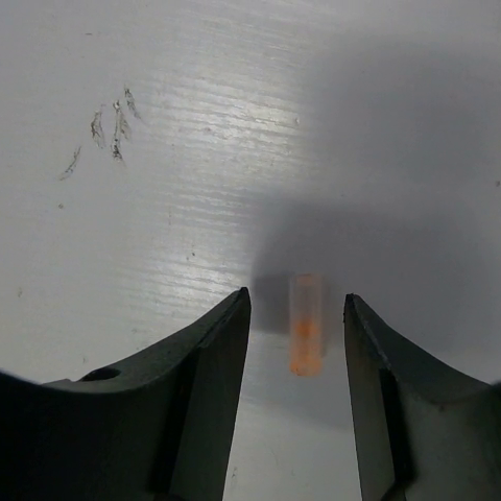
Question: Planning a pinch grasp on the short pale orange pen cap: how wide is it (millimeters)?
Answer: 13 mm

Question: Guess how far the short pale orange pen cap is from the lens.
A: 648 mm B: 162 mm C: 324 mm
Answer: B

